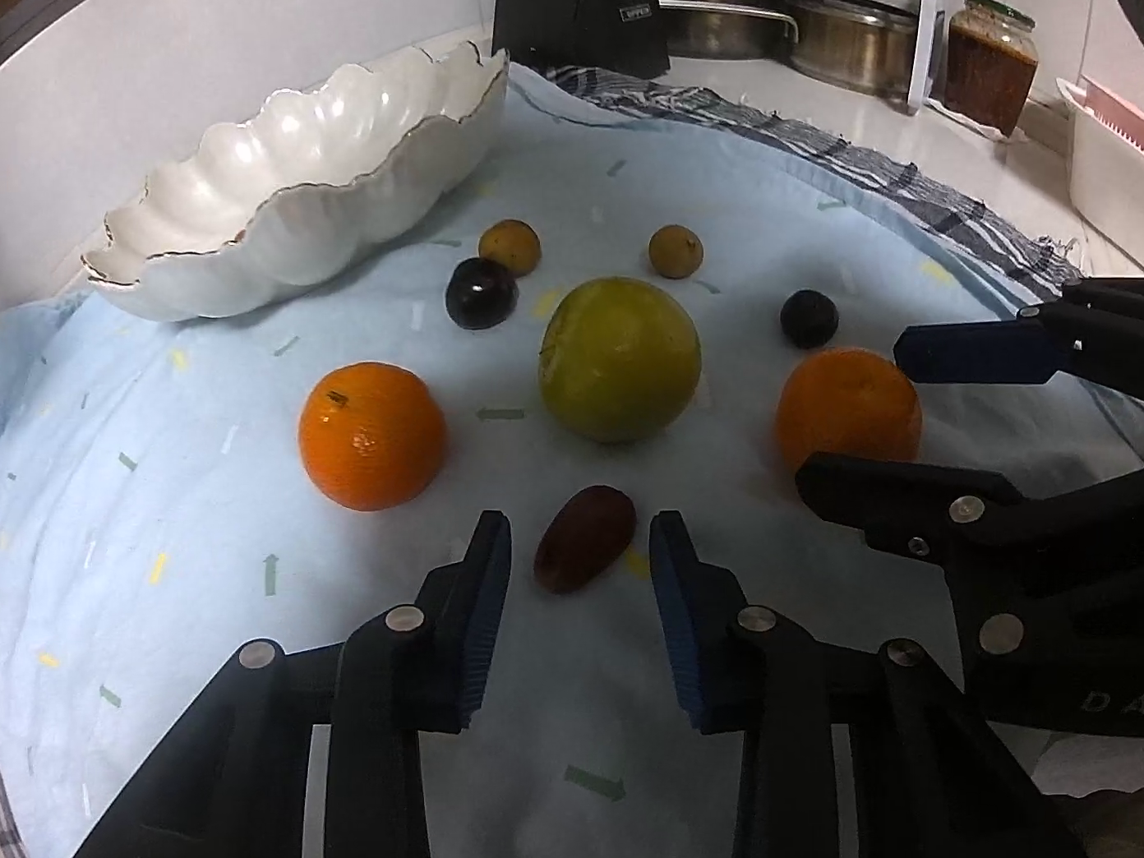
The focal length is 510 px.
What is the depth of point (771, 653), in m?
0.065
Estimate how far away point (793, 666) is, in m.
0.062
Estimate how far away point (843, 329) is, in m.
0.170
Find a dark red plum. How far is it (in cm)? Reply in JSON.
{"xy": [583, 549], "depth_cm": 12.0}
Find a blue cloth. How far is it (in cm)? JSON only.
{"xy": [173, 578], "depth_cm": 12.8}
